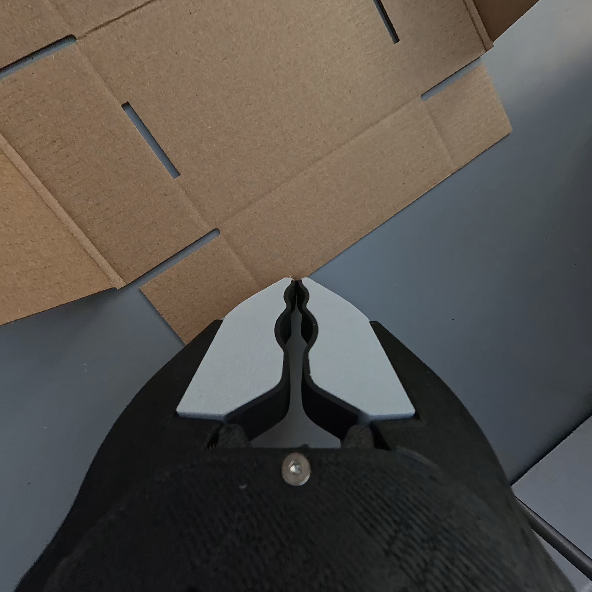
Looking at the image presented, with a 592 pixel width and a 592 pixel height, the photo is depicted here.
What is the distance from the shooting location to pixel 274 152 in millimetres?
139

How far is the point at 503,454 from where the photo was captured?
7.43 inches

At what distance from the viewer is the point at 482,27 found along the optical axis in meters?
0.156

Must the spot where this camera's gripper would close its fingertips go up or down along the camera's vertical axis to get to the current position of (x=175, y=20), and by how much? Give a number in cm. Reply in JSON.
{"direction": "up", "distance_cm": 13.0}

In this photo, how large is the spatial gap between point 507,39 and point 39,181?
0.287 metres

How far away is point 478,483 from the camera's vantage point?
5.1cm

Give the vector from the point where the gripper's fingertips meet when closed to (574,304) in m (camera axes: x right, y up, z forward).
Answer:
(0.214, -0.014, 0.046)

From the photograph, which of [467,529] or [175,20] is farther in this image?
[175,20]

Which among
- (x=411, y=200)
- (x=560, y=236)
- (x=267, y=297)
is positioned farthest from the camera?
(x=560, y=236)

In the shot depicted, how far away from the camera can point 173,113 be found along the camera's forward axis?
12.7 cm

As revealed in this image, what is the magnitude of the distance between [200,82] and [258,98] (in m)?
0.030

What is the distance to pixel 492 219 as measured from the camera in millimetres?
171

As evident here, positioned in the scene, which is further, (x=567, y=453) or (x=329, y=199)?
(x=567, y=453)

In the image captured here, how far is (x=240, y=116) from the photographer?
0.133m

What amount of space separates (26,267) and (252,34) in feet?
0.512

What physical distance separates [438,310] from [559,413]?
0.143 meters

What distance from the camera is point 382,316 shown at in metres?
0.160

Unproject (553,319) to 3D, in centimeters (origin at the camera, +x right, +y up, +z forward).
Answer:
(19.5, -1.8, 18.8)

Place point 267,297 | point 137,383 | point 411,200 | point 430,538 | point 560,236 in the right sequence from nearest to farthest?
point 430,538, point 267,297, point 137,383, point 411,200, point 560,236

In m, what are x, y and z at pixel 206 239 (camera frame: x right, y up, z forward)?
(-0.049, 0.031, 0.136)

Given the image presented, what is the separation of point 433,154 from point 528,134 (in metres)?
0.076

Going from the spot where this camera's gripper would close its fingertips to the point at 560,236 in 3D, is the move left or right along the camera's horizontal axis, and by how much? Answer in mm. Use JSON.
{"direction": "right", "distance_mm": 195}

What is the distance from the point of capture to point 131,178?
126 millimetres

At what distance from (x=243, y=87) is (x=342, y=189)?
75 mm

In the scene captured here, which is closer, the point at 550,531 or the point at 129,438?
the point at 129,438

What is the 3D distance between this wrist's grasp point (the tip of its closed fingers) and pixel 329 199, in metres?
0.053

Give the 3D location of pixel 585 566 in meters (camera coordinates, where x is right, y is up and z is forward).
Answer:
(0.165, -0.154, 0.141)
